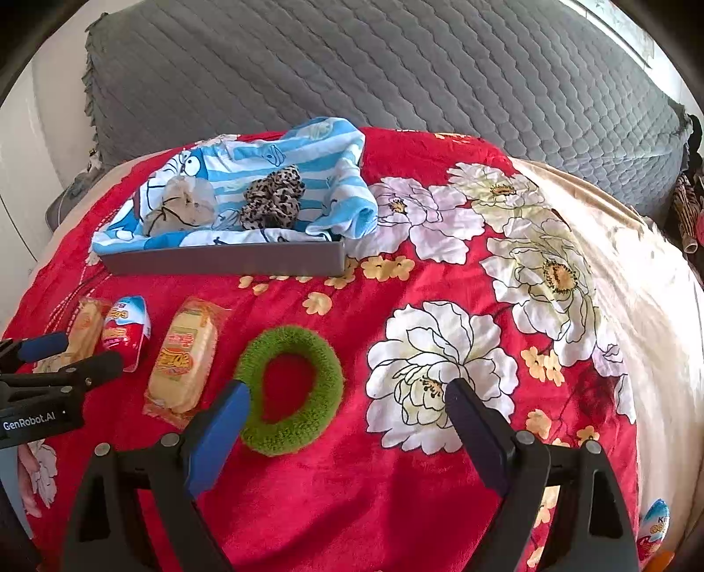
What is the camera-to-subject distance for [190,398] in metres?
0.142

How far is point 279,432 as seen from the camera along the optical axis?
0.123 m

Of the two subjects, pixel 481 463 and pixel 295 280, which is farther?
pixel 295 280

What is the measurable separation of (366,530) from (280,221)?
23.9 centimetres

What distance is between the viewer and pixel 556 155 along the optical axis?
453mm

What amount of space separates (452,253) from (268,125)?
0.519 meters

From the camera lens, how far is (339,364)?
0.166 metres

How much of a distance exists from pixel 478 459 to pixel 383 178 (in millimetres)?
307

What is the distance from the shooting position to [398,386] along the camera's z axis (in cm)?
15.9

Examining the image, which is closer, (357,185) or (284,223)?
(357,185)

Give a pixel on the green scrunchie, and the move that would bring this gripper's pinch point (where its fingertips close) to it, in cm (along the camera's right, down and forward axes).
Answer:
(293, 390), offset (-3.6, 1.4, 2.8)

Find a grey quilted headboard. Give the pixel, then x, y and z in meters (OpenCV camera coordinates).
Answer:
(396, 79), at (0.093, -0.464, 0.402)

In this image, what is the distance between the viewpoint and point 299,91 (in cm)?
42.3

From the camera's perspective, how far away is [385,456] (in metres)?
0.136

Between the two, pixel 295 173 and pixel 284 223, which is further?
pixel 295 173

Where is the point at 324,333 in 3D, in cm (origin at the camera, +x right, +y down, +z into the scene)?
(-1.8, 1.8, 18.3)

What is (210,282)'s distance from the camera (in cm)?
21.7

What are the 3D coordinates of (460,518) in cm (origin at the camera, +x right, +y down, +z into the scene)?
(5.8, 11.2, 10.3)

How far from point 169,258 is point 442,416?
10.16 inches
